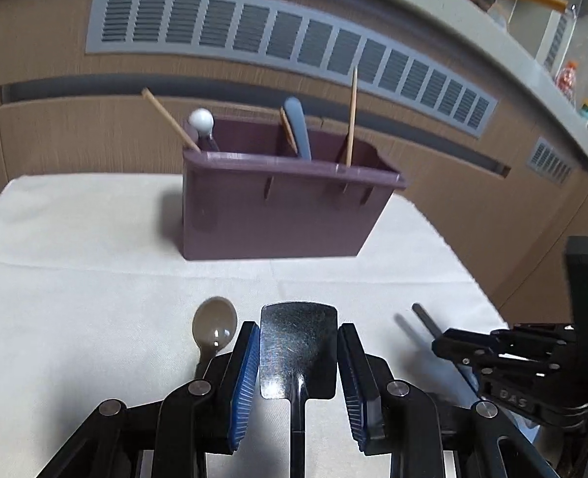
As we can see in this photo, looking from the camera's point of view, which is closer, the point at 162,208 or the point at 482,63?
the point at 162,208

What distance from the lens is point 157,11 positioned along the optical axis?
22.5cm

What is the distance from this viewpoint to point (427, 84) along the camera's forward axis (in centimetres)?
35.4

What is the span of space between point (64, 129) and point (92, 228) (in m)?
0.154

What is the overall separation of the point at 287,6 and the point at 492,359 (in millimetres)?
375

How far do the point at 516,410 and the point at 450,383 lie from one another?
0.106m

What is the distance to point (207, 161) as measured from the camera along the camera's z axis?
0.184m

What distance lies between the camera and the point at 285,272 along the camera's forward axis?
0.903ft

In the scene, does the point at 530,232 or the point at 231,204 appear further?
the point at 530,232

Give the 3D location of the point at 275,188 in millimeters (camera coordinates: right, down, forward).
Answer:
(-14, -38, 225)

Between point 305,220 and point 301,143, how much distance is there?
0.214 feet

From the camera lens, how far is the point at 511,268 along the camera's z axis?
81.6 centimetres

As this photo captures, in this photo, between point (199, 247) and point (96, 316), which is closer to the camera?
point (96, 316)

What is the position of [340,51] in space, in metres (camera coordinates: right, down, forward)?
(0.055, -0.223, 0.306)

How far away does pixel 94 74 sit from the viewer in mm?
248

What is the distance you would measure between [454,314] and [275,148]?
25.7cm

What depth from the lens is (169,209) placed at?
0.976ft

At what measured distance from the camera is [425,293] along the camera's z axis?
11.99 inches

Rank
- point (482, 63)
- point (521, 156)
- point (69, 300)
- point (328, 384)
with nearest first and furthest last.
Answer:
point (328, 384) → point (69, 300) → point (482, 63) → point (521, 156)

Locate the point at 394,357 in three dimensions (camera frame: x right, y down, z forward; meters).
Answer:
(0.085, 0.099, 0.231)

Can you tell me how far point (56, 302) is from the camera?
6.96 inches

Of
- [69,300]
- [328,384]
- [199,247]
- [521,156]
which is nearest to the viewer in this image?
[328,384]

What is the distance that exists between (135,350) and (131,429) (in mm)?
136
